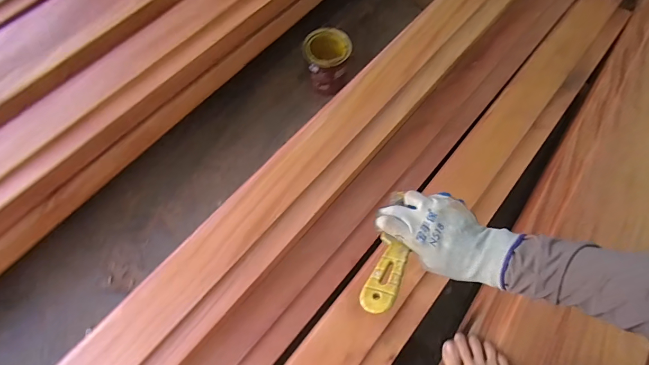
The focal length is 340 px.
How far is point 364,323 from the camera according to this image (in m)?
0.562

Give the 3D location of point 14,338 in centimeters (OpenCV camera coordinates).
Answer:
(-61.4, 30.9, 67.7)

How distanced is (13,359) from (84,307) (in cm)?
14.8

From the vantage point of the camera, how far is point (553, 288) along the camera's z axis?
31.8cm

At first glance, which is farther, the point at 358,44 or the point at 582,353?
the point at 358,44

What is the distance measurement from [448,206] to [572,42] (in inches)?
27.18

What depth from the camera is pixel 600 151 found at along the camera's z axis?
671 mm

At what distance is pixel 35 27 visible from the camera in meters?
0.752

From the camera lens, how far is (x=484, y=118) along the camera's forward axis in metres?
0.731

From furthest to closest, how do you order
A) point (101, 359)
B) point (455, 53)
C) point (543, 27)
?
1. point (543, 27)
2. point (455, 53)
3. point (101, 359)

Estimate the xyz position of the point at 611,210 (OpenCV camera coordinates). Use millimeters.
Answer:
(525, 51, 625)

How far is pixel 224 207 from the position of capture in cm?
56.5

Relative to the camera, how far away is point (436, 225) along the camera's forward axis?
0.395 meters

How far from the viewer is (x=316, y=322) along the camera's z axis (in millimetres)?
573

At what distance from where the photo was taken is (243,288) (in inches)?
21.51

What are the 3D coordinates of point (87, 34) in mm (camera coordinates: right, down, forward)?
(-495, -310, 713)

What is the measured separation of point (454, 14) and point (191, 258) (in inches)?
28.44

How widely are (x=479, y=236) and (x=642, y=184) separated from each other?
50.0cm

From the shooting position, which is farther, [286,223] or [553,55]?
[553,55]

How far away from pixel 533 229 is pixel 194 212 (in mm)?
701

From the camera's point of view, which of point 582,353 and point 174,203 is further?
point 174,203

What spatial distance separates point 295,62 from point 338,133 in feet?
1.241

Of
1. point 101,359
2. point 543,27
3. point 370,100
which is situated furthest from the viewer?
point 543,27
